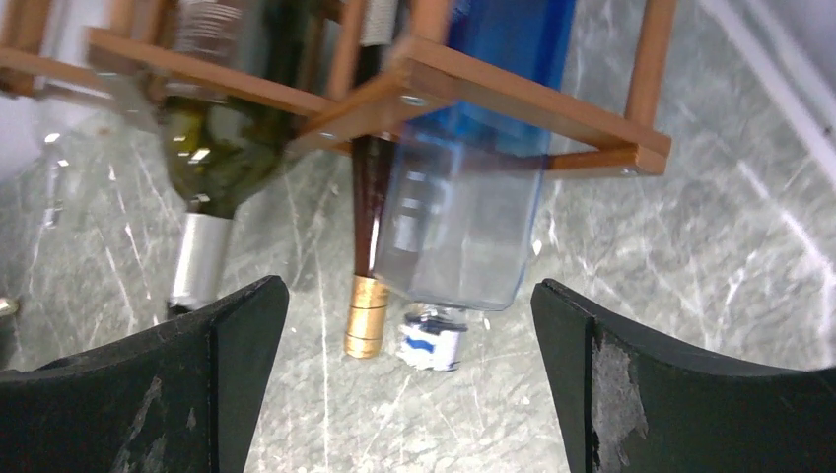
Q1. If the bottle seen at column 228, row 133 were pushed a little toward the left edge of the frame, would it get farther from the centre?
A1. yes

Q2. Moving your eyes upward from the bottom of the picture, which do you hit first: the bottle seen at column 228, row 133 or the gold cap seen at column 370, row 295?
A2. the gold cap

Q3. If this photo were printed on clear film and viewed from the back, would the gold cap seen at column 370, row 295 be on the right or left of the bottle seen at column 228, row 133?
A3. left

